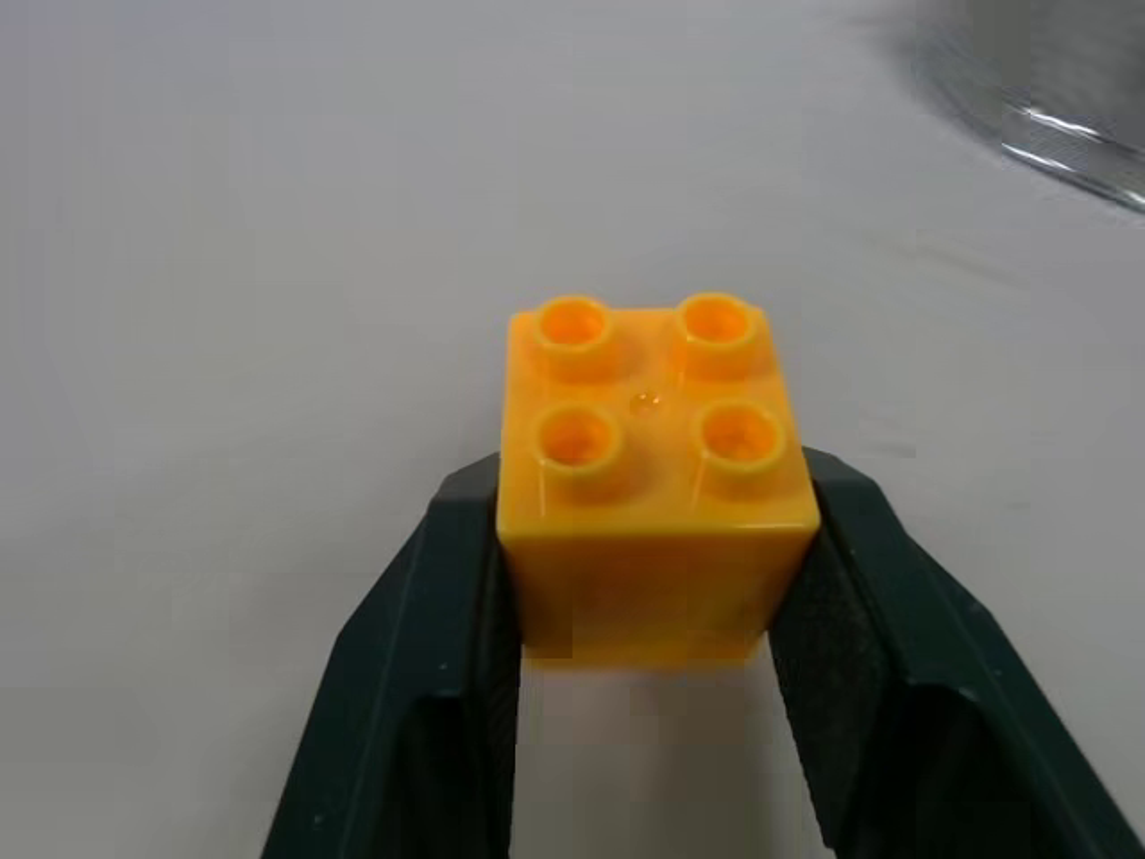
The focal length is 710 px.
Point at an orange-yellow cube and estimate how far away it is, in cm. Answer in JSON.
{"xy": [657, 514], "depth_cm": 7.0}
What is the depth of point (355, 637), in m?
0.063
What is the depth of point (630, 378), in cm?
8.2
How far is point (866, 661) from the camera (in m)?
0.061
